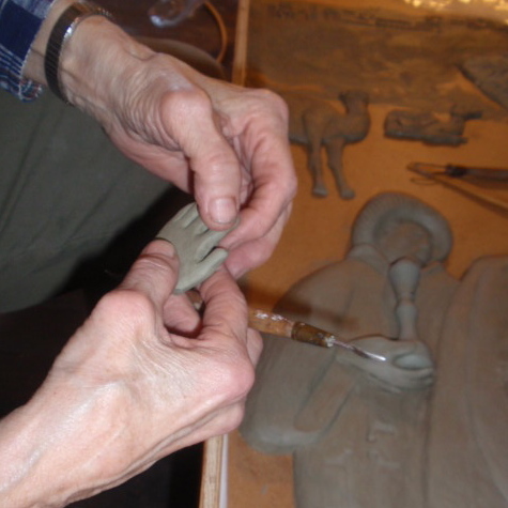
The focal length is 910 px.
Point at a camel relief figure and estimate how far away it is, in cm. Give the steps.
Location: (327, 132)
Opposite edges: (323, 98), (341, 197)
Span in pixels = sqrt((341 - 323)**2 + (197 - 98)**2) = 101 px
Real span ~ 8.3 cm
Depth = focal length * real span / span in pixels = 910 * 8.3 / 101 = 74.8 cm
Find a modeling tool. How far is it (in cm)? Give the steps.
Location: (302, 333)
Opposite edges: (249, 316), (385, 358)
Span in pixels = sqrt((385 - 249)**2 + (358 - 316)**2) = 142 px
Real span ~ 7.2 cm
Depth = focal length * real span / span in pixels = 910 * 7.2 / 142 = 46.1 cm
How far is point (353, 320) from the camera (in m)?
0.597
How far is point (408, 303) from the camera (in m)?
0.602
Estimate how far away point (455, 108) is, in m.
0.803
